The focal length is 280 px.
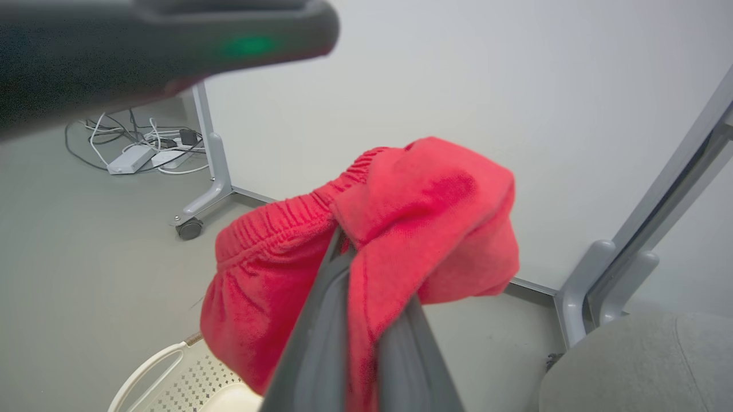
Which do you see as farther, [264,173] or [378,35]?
[264,173]

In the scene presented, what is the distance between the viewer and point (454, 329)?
24.19 inches

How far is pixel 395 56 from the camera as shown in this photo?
0.50 m

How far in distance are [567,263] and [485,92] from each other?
0.40 meters

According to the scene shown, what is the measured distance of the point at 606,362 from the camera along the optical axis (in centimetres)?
30.3

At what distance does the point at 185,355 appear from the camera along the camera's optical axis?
390 mm

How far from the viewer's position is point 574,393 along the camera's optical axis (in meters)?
0.33

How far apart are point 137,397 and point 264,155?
0.56m

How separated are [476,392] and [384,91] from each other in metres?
0.60

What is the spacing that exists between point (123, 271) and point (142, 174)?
50.3 centimetres

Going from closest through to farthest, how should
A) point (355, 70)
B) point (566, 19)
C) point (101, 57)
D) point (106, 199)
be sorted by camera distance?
point (101, 57) → point (566, 19) → point (355, 70) → point (106, 199)

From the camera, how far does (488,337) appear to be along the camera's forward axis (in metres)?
0.60

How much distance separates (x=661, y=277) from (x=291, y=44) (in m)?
0.77

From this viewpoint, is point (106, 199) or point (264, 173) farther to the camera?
point (106, 199)

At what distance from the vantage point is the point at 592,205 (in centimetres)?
50.5

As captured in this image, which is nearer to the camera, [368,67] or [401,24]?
[401,24]

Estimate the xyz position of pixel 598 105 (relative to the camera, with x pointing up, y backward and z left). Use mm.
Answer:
(156, -426, -371)

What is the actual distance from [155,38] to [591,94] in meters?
0.56

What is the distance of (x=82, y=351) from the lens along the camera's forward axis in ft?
1.66

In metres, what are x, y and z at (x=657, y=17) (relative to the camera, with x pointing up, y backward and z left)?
(0.255, -0.348, -0.400)

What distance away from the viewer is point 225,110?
0.72 meters

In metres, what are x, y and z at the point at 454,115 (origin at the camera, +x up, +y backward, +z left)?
(0.165, -0.517, -0.168)

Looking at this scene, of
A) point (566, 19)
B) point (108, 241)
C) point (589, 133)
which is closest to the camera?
point (566, 19)
